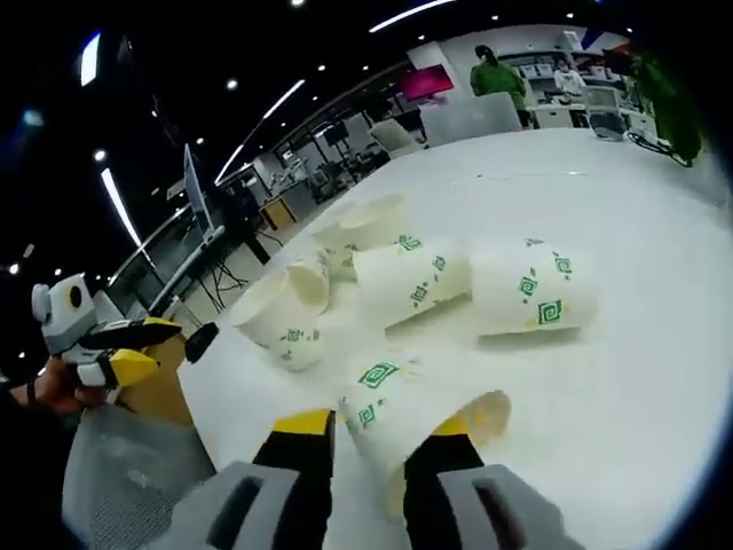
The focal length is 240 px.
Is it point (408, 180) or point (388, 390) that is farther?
point (408, 180)

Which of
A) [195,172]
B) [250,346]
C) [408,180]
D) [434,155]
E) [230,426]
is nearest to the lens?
[230,426]

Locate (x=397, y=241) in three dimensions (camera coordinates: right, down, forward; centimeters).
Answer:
(2.8, -5.0, 21.9)

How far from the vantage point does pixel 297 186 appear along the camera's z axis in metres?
4.222

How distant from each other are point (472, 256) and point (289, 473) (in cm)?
13.9

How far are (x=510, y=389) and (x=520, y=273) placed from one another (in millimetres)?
72

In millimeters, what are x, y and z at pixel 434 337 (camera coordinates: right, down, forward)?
(54, 34, 186)

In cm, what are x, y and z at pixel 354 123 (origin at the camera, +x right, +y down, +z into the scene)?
(-27.5, -363.2, 414.7)

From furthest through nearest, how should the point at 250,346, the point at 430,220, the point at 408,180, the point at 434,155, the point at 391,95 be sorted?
the point at 391,95 → the point at 434,155 → the point at 408,180 → the point at 430,220 → the point at 250,346

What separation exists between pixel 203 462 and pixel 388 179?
2.745ft

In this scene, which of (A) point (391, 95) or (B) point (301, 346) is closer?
(B) point (301, 346)

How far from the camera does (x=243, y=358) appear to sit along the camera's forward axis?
0.986 feet

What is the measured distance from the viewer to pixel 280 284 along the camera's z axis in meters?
0.210

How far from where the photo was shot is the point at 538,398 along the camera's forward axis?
0.356ft

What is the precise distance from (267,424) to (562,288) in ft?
0.840

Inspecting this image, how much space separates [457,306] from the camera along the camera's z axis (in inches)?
7.84

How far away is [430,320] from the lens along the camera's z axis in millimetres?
203

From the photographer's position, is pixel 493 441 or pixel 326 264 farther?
pixel 326 264

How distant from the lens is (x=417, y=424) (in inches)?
3.23

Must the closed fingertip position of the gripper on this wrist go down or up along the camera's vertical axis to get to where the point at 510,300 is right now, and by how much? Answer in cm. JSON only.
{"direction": "up", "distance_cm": 5.2}

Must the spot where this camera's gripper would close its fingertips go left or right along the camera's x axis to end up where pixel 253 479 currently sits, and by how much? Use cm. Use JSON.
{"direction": "left", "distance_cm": 4.4}

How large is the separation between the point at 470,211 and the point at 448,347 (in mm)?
235

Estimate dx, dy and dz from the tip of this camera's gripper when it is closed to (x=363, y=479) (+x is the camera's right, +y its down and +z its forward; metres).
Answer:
(-0.014, 0.062, -0.007)

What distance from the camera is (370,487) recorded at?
0.376ft

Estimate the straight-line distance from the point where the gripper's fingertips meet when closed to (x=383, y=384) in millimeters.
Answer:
24

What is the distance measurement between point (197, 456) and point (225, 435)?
6.1 cm

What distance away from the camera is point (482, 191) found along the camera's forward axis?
349 millimetres
